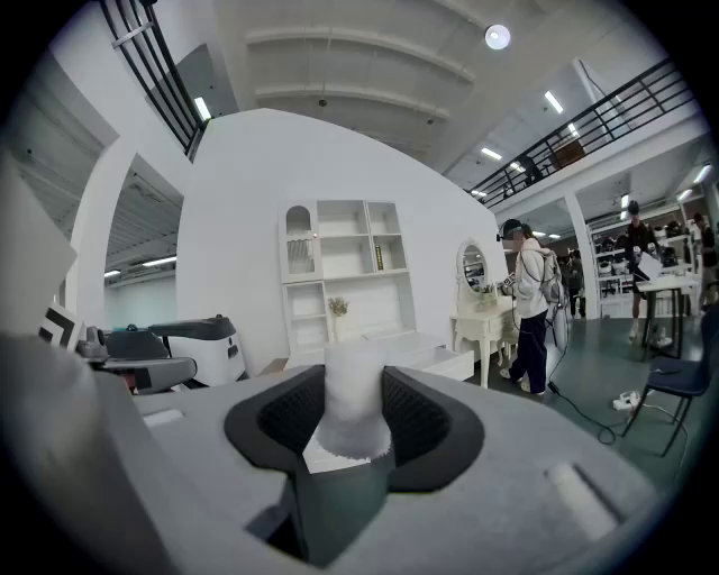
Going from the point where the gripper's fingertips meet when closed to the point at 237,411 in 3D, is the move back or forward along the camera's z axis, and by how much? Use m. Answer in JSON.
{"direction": "back", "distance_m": 0.058}

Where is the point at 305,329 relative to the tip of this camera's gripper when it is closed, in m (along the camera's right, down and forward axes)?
(-0.425, 0.321, 1.262)

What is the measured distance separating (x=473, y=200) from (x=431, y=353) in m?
2.229

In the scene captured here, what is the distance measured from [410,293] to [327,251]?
0.793m

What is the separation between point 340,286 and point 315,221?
57.7 centimetres

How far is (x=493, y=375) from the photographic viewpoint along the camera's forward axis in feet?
5.106

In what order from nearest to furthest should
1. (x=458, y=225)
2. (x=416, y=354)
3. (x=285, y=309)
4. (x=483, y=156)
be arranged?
1. (x=416, y=354)
2. (x=285, y=309)
3. (x=458, y=225)
4. (x=483, y=156)

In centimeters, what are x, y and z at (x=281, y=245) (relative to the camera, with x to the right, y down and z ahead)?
(-53.3, -28.1, 113.6)

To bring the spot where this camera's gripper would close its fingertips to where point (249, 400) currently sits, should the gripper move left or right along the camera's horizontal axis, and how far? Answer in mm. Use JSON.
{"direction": "left", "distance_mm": 39}

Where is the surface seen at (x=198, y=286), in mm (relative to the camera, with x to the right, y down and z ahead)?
(-1351, 17, 1145)

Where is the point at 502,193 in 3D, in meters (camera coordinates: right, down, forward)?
(3.451, -2.160, 3.004)

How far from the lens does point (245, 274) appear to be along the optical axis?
1260 millimetres

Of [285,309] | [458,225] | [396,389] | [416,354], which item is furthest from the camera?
[458,225]

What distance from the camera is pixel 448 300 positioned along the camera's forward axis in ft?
5.628

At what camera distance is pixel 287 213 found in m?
1.173

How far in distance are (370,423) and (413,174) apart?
2263 mm

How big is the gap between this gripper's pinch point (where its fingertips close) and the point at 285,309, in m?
1.127

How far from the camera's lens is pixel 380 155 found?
1.666m

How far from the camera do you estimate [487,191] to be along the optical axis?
11.371 ft

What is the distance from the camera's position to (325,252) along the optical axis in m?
1.446

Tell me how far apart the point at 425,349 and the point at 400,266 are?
0.759 m

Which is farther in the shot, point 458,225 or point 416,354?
point 458,225

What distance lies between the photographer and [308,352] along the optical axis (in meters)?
1.127

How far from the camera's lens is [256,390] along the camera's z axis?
6.7 cm

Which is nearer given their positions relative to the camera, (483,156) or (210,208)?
(210,208)

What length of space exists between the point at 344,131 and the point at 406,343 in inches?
89.94

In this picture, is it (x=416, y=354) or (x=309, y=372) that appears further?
(x=416, y=354)
